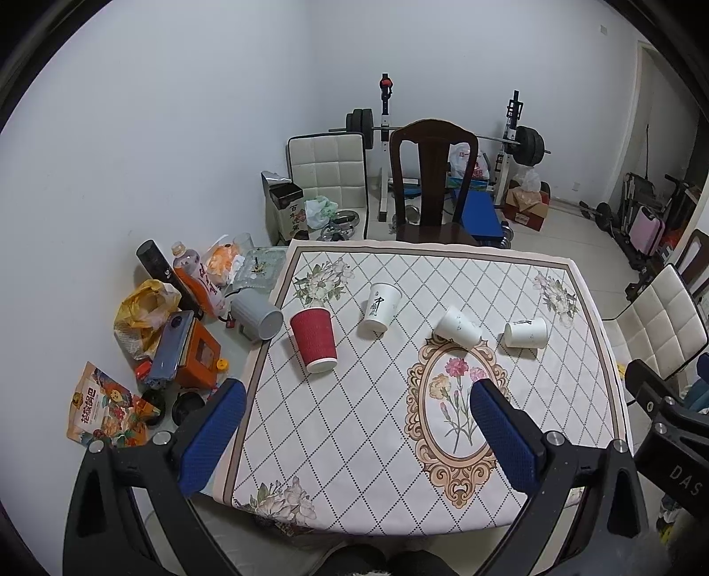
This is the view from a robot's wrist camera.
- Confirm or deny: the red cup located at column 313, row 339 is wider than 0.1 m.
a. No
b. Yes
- a. No
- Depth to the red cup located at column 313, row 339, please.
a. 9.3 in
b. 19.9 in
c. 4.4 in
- b. 19.9 in
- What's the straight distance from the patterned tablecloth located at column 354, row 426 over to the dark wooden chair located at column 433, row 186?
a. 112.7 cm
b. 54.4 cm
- a. 112.7 cm
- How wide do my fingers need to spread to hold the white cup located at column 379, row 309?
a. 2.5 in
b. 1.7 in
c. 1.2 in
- a. 2.5 in
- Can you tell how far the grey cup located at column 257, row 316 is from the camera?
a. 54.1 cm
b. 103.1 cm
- a. 54.1 cm
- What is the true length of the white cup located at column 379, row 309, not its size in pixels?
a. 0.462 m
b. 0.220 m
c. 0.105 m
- c. 0.105 m
